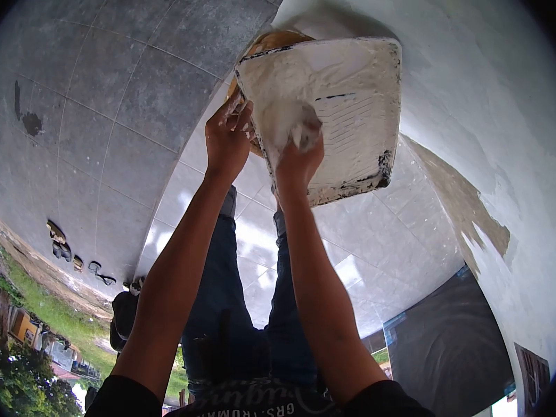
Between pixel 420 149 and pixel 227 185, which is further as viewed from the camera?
pixel 420 149

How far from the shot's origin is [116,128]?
2.485 feet

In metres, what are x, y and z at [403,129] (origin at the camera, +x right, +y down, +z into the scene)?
(0.517, -0.325, 0.722)

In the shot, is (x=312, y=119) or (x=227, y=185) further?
(x=312, y=119)

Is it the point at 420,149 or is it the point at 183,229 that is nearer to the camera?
the point at 183,229

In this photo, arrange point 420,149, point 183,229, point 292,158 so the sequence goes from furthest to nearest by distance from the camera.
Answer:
point 420,149 > point 292,158 > point 183,229

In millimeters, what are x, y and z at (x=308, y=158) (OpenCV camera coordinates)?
(45, -73, 307)

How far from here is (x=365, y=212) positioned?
45.40 inches

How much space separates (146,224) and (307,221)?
3.806 ft

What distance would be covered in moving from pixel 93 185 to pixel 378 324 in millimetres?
3467

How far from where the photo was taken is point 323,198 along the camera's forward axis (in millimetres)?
501

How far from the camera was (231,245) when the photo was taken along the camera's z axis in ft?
1.883

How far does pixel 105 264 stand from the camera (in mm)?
1308

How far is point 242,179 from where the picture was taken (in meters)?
0.959

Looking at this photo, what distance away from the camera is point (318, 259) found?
31.8 centimetres

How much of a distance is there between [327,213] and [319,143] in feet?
2.774

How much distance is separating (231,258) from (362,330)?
2679 millimetres

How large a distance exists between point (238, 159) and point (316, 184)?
0.786 ft

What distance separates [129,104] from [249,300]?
62.93 inches

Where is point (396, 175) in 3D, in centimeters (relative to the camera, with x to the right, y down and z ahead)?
(64.0, -18.0, 101.7)

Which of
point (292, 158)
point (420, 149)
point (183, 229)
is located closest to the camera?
point (183, 229)

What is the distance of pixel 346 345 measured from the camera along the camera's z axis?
265mm

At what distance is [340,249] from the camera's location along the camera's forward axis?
132.5cm
